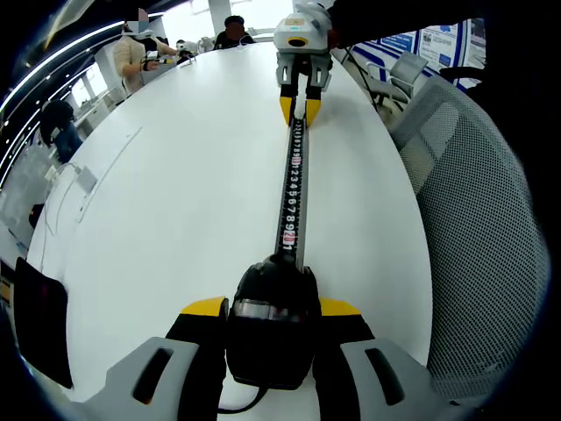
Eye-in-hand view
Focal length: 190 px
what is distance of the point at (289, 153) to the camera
Approximately 0.242 metres

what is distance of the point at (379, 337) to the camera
Approximately 0.127 metres

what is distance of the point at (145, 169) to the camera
Approximately 0.266 metres

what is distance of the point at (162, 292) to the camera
Approximately 0.159 metres

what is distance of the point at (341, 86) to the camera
Approximately 0.396 metres

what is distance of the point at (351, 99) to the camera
Approximately 0.349 metres

